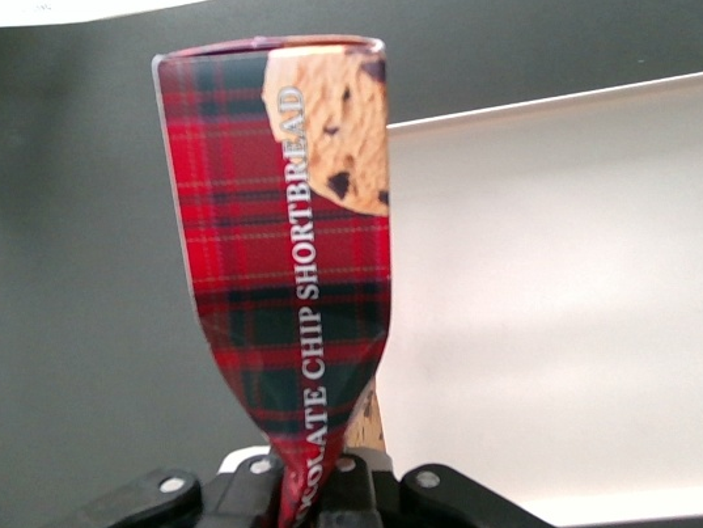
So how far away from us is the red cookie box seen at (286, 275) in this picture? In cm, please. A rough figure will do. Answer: Close to 10cm.
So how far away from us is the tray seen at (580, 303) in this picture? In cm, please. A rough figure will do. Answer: Close to 35cm.
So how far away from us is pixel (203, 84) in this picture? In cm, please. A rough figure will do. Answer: Close to 9cm.
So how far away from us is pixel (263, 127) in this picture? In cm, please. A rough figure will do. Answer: Close to 9cm.
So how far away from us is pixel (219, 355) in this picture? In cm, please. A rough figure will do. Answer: Close to 10cm.
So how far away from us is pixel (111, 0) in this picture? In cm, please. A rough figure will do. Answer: Close to 39cm.
